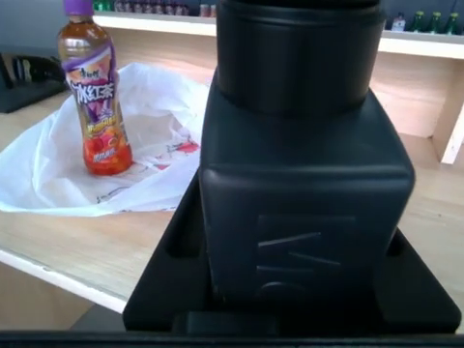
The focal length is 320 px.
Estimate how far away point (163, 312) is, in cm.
6.8
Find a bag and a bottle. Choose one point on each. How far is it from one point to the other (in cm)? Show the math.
Bag: at (37, 179), depth ≈ 35.3 cm
Bottle: at (84, 40), depth ≈ 36.3 cm
Offset in the image plane ≈ 16.6 cm
Depth offset = 36.3 − 35.3 = 1.0 cm
Total distance = √(offset in the image plane² + depth offset²) = √(16.6² + 1.0²) = 16.6 cm
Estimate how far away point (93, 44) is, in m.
0.367
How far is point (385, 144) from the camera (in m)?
0.060
